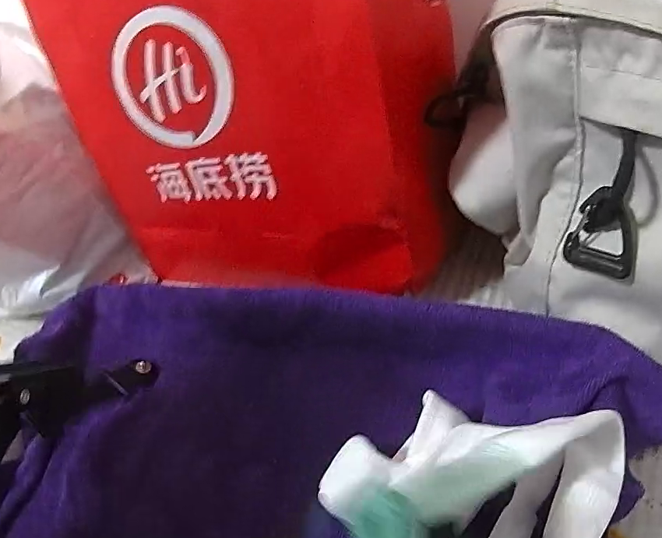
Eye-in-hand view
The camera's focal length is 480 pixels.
Question: In terms of depth, which comes first from the camera: pixel 287,430 or pixel 232,190?
Answer: Pixel 287,430.

Question: What's the camera's distance to pixel 275,186? A rough figure will do.
Answer: 0.25 m.

Question: Report the depth value at pixel 58,458. A rough figure will do.
Answer: 0.24 m.

Question: Distance from pixel 603,101 to pixel 275,186? A rough figure will do.
Answer: 0.16 m.

Question: How far does the camera sit from pixel 454,52? A rough figure will do.
Answer: 0.27 m.

